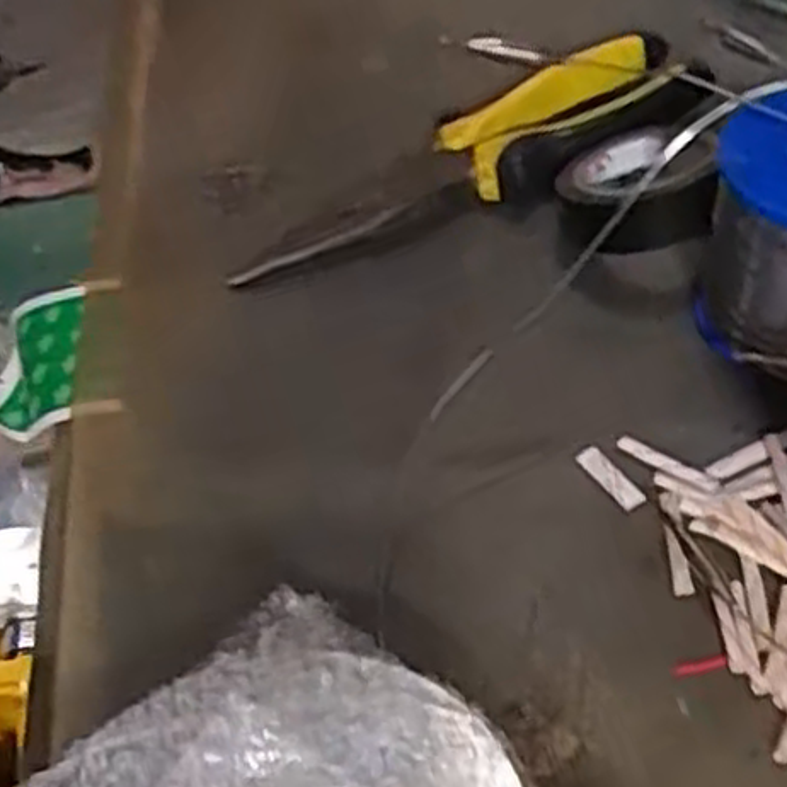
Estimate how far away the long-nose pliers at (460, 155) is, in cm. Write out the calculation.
Edges: (225, 283), (652, 33)
True size across the line of sight ≈ 18.0 cm
Size in pixels = √((652 - 225)² + (283 - 33)²) = 495 px
Focal length ≈ 1130 px
Depth = focal length × true size / size in pixels = 1130 × 18.0 / 495 = 41.1 cm
